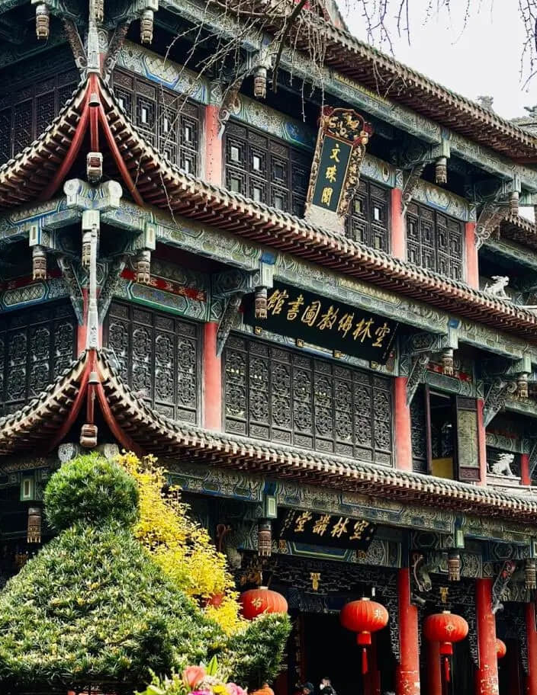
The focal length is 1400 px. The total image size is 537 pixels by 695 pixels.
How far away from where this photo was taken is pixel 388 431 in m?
22.9

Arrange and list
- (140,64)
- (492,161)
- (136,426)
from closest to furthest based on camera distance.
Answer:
(136,426) < (140,64) < (492,161)

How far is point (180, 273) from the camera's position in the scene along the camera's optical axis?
1927cm

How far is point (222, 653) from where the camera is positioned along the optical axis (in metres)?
8.79

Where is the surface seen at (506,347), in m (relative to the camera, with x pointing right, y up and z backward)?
(4.23, -0.01, -24.91)

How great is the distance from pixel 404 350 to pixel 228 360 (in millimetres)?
4373

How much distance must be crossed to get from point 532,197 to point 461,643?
8.89 m

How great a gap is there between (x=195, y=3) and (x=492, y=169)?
25.7 ft

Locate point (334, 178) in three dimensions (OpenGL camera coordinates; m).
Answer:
(1.02, 2.62, -21.70)

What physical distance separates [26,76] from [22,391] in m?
4.47

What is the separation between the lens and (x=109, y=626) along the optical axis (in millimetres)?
8248

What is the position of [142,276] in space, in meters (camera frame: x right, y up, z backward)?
(-1.57, 0.89, -17.39)

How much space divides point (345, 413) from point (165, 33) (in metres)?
6.50

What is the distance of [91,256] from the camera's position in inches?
655

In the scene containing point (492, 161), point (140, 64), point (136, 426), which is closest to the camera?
point (136, 426)

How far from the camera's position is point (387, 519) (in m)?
21.6

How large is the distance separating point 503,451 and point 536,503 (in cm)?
443

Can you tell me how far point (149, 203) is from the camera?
17576 millimetres

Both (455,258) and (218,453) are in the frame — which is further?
(455,258)

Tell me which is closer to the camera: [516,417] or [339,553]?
[339,553]

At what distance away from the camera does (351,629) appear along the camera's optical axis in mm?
22446

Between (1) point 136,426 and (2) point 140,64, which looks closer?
(1) point 136,426

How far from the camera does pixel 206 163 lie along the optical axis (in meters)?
19.9
